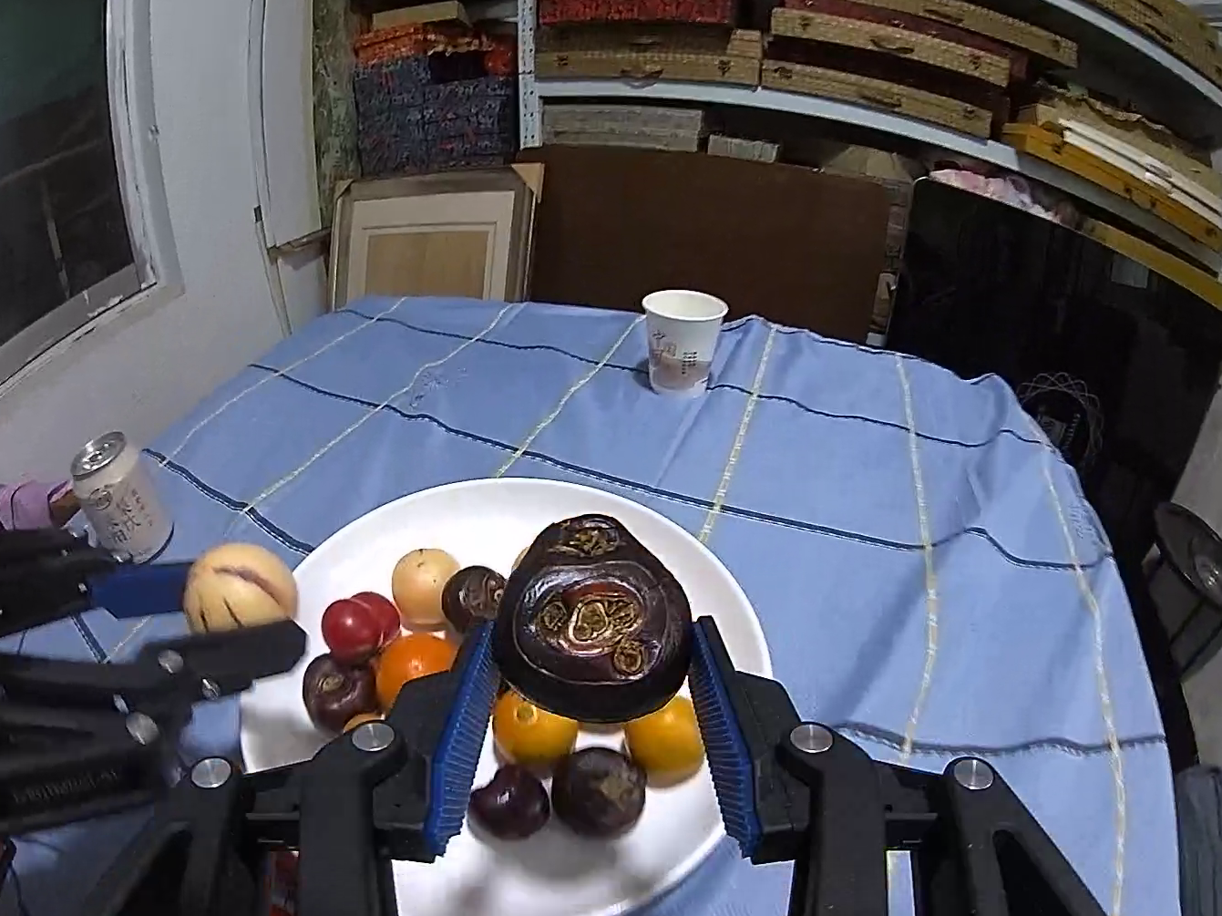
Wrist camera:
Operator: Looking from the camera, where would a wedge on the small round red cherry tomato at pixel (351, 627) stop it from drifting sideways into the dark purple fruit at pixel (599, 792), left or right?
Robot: Right.
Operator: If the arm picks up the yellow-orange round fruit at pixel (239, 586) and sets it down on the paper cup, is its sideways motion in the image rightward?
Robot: Yes.
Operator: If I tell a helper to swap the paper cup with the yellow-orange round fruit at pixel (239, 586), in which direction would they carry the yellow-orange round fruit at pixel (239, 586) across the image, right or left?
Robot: Right.
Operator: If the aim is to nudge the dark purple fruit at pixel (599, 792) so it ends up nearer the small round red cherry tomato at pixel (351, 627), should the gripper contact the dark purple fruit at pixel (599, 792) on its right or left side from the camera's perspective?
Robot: Right.
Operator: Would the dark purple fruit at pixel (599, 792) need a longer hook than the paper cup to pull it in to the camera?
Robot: No.
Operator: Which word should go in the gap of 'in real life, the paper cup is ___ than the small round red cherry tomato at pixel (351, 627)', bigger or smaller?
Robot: Bigger.
